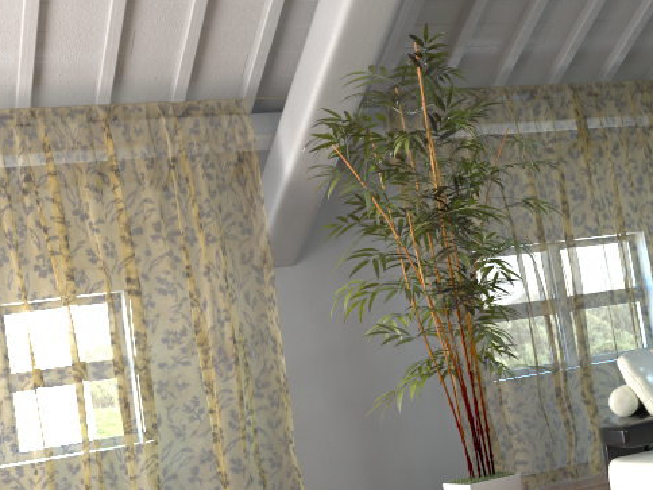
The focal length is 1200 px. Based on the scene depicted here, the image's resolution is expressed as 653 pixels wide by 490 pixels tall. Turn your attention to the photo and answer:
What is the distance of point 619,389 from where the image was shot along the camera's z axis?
5039mm

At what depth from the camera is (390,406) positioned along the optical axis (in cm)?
802

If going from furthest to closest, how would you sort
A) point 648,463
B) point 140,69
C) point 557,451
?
point 557,451, point 140,69, point 648,463

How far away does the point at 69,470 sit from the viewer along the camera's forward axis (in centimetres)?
1295

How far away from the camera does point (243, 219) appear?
13.0 meters

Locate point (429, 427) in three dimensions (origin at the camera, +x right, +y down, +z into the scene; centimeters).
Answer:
(70, 123, 809)

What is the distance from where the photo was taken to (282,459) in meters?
12.4

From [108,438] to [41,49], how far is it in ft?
23.0

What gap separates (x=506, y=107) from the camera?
41.2ft

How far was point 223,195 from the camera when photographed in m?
13.0

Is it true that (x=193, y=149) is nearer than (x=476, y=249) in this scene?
No

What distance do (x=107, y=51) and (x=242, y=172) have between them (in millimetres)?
6402

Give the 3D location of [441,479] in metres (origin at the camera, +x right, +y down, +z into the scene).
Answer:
(0.78, 1.58, 8.06)

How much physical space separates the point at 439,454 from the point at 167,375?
5372 mm

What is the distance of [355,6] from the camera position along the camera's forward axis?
601 cm

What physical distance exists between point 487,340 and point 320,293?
2489mm

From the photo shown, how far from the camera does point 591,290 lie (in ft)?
40.5

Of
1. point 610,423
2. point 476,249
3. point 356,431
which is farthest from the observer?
point 356,431

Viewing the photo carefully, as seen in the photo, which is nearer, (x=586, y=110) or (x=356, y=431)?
(x=356, y=431)

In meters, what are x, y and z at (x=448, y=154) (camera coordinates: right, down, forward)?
(1.30, -0.96, 12.66)

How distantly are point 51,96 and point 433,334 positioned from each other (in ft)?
8.35

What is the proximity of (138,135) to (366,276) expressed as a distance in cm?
568

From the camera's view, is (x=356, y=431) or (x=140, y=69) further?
(x=356, y=431)
